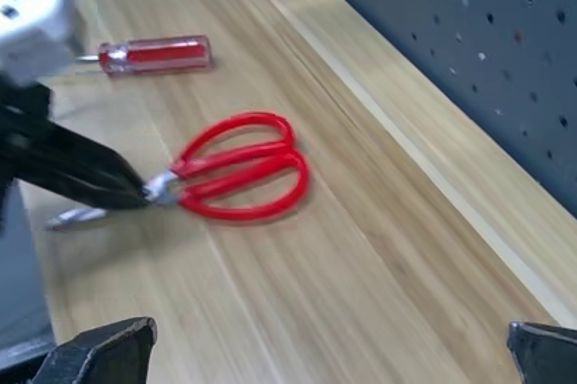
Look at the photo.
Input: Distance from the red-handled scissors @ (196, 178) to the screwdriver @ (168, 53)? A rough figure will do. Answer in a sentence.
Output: The estimated distance from the red-handled scissors @ (196, 178) to the screwdriver @ (168, 53) is 121 mm.
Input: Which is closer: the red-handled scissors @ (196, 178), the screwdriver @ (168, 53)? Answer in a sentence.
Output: Of the red-handled scissors @ (196, 178) and the screwdriver @ (168, 53), the lower depth value goes to the red-handled scissors.
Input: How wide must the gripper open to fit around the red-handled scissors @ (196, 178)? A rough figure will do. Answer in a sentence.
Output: The red-handled scissors @ (196, 178) is roughly 91 mm across.
